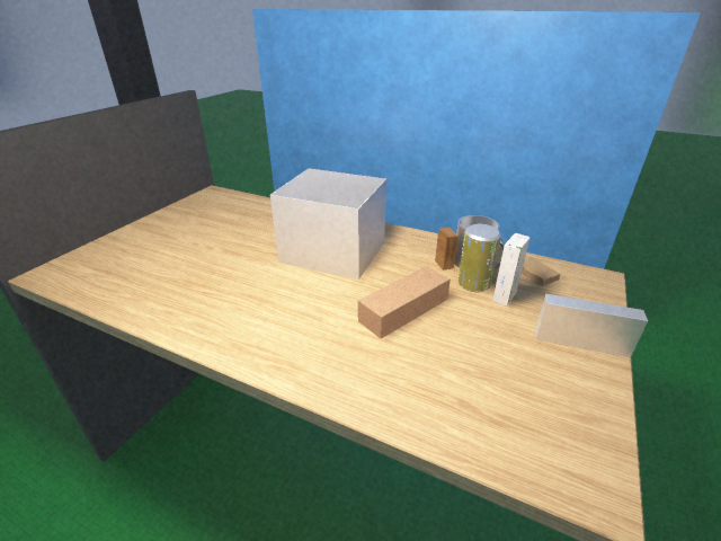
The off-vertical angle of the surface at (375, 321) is 0°.
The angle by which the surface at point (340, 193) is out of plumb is 0°.
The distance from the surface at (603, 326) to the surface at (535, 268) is 23 centimetres.
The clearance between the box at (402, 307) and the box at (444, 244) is 7 centimetres.
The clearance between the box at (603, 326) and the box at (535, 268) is 14 centimetres.
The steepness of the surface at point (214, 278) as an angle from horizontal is 0°.
